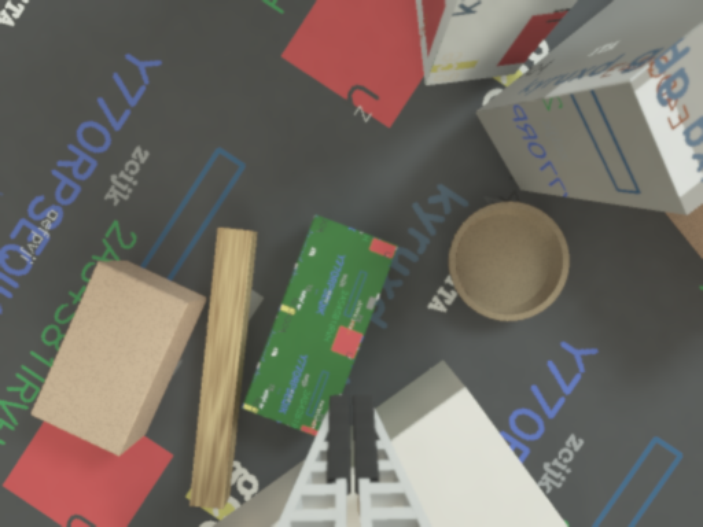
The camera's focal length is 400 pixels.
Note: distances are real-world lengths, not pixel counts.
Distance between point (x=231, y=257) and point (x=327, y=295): 2.2 inches
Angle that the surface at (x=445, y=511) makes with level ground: 0°
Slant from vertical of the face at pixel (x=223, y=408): 90°
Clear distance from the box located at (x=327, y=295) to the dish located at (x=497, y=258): 1.1 inches
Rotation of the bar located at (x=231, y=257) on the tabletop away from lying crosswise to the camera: 84°
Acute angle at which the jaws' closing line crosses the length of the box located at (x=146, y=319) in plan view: 64°
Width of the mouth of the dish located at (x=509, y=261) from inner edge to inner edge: 2.2 inches
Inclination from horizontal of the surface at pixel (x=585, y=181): 90°
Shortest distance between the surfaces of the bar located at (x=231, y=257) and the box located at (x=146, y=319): 0.2 inches
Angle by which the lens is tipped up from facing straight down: 1°
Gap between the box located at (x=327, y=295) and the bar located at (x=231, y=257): 0.3 inches
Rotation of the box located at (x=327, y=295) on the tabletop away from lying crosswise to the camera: 69°
